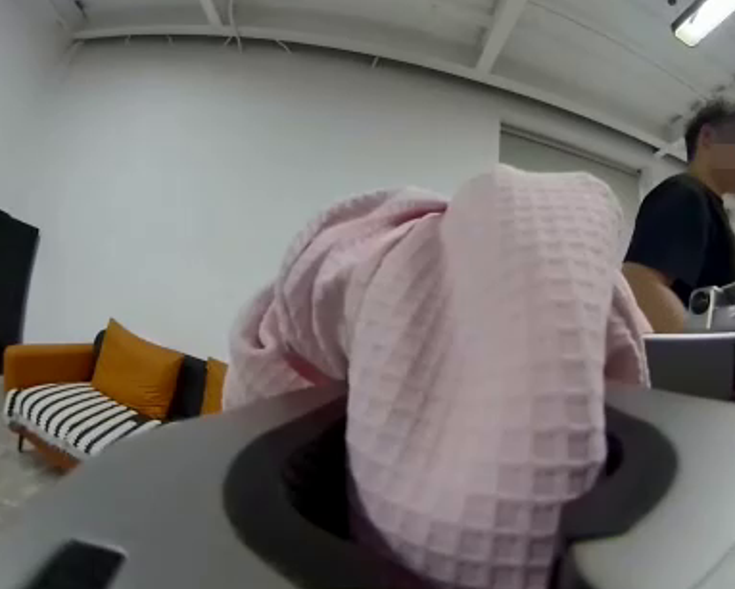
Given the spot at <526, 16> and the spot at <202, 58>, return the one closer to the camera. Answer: spot at <526, 16>
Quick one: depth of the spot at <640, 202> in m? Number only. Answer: 1.80
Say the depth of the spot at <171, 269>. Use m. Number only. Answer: 1.63
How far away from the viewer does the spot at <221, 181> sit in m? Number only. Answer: 1.67
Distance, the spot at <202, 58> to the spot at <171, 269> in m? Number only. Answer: 1.66
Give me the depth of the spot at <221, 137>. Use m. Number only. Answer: 1.70
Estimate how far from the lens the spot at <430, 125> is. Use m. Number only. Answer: 1.67
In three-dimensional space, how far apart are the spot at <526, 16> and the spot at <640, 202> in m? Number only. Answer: 1.95
